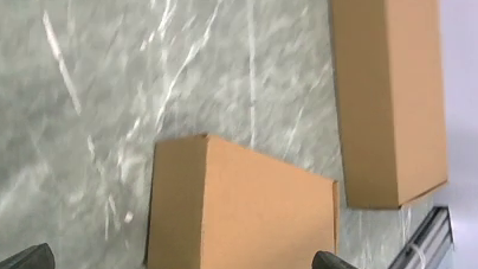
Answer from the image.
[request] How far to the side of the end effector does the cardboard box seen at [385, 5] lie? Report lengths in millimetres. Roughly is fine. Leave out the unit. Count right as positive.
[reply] 195
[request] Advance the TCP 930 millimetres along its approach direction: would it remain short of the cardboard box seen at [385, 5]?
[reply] No.
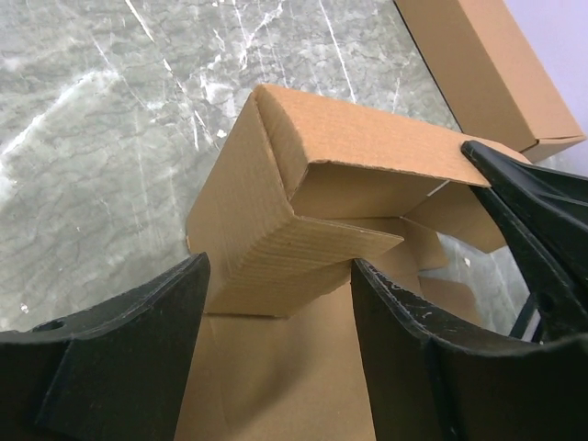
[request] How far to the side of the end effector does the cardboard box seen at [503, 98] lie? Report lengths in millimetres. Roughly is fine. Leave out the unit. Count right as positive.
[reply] 228
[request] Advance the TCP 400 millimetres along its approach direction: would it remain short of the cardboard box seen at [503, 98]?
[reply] No.
